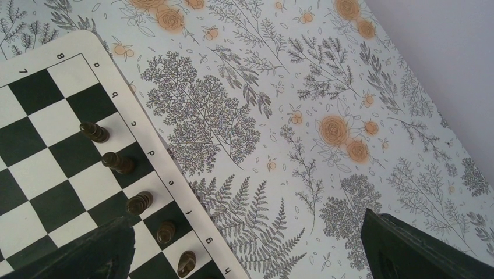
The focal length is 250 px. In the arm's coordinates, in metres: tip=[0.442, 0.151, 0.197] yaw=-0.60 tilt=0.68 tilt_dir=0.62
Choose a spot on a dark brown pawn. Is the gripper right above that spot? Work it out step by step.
Dark brown pawn: at (139, 201)
Spot straight below the gripper: (210, 203)
Gap right in the image ≈ -0.065 m
Gap up in the image ≈ 0.004 m
Image right, in the arm's axes = (cos(yaw), sin(yaw)) = (cos(-0.60), sin(-0.60)) = (0.825, -0.565)
Image up, in the arm's axes = (-sin(yaw), cos(yaw)) = (0.565, 0.825)
Move = gap right · image right + gap up · image up = -0.065 · (0.825, -0.565) + 0.004 · (0.565, 0.825) = (-0.051, 0.040) m
Goal = tip + move = (0.442, 0.151) + (-0.051, 0.040) = (0.391, 0.191) m
Length of the move = √((-0.051)² + 0.040²) = 0.065 m
Lined up (within 0.02 m)? 0.065 ≥ 0.02, so no
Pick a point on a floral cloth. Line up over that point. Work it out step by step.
Floral cloth: at (299, 122)
Spot straight below the gripper: (210, 203)
Gap right in the image ≈ 0.104 m
Gap up in the image ≈ 0.096 m
Image right, in the arm's axes = (cos(yaw), sin(yaw)) = (cos(-0.60), sin(-0.60)) = (0.825, -0.565)
Image up, in the arm's axes = (-sin(yaw), cos(yaw)) = (0.565, 0.825)
Move = gap right · image right + gap up · image up = 0.104 · (0.825, -0.565) + 0.096 · (0.565, 0.825) = (0.140, 0.020) m
Goal = tip + move = (0.442, 0.151) + (0.140, 0.020) = (0.582, 0.171) m
Length of the move = √(0.140² + 0.020²) = 0.141 m
Lined up before moving (within 0.02 m)? 0.141 ≥ 0.02, so no
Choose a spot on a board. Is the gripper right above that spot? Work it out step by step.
Board: at (64, 87)
Spot straight below the gripper: (210, 203)
Gap right in the image ≈ -0.154 m
Gap up in the image ≈ 0.119 m
Image right, in the arm's axes = (cos(yaw), sin(yaw)) = (cos(-0.60), sin(-0.60)) = (0.825, -0.565)
Image up, in the arm's axes = (-sin(yaw), cos(yaw)) = (0.565, 0.825)
Move = gap right · image right + gap up · image up = -0.154 · (0.825, -0.565) + 0.119 · (0.565, 0.825) = (-0.060, 0.185) m
Goal = tip + move = (0.442, 0.151) + (-0.060, 0.185) = (0.382, 0.336) m
Length of the move = √((-0.060)² + 0.185²) = 0.194 m
Lined up (within 0.02 m)? 0.194 ≥ 0.02, so no
